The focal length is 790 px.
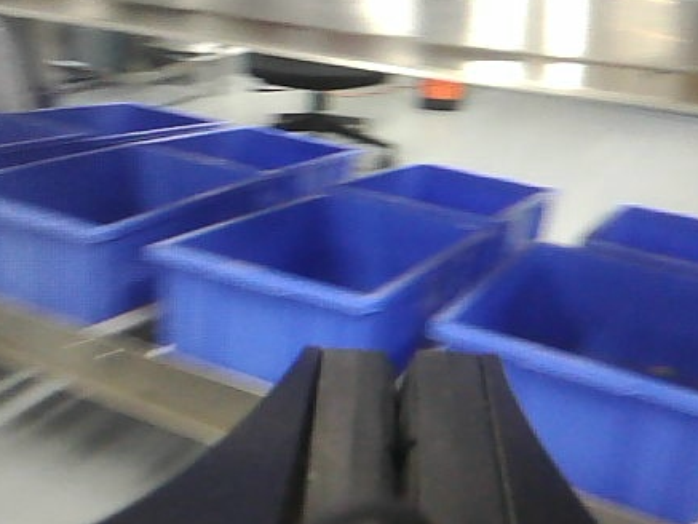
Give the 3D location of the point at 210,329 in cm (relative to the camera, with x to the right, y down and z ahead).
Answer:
(-19.0, 9.3, 109.7)

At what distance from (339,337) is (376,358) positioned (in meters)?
0.805

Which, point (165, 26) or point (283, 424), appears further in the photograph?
point (165, 26)

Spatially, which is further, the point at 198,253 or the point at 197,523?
the point at 198,253

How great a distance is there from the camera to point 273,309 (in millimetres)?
1007

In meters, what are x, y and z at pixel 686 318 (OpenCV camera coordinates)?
(0.545, 0.092, 1.264)

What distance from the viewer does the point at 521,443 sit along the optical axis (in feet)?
0.322

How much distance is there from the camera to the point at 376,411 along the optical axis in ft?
0.351

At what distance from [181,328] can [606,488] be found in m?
0.601

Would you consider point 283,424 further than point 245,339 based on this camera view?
No

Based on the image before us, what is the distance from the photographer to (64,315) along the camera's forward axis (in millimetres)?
1142

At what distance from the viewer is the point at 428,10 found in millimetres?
773

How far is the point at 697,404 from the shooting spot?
814 millimetres

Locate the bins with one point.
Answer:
(320, 272)

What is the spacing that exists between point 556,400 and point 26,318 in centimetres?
74.6

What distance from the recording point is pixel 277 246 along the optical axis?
50.83 inches

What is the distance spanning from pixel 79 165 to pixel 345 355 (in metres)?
1.378

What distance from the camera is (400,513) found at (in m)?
0.087
